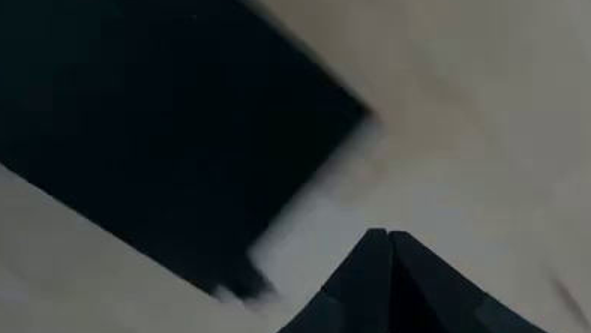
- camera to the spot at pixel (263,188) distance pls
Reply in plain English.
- The distance between the lens and the spot at pixel (263,188) is 157 millimetres.
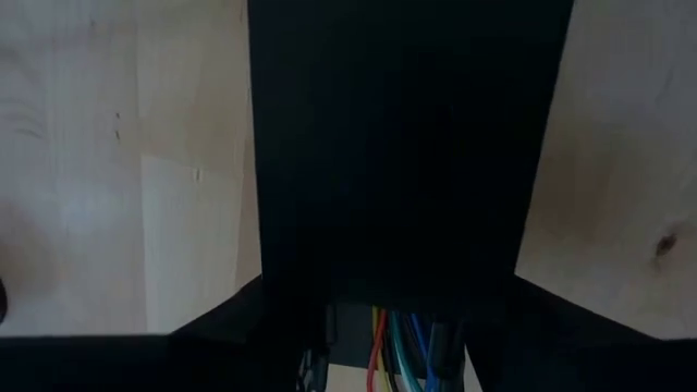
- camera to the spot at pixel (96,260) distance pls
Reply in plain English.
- The distance between the lens and the spot at pixel (96,260) is 153 millimetres.
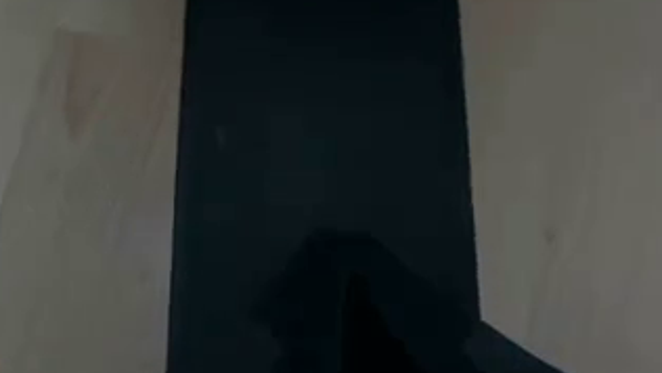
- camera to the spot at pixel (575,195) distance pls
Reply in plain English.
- The distance between the lens and the spot at pixel (575,195) is 152 millimetres.
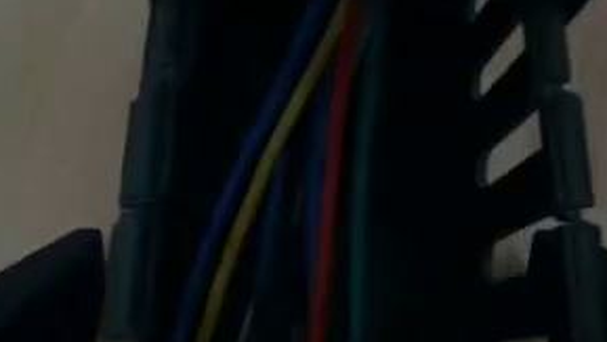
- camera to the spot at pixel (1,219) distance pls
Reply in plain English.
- The distance between the lens and the spot at pixel (1,219) is 109 millimetres.
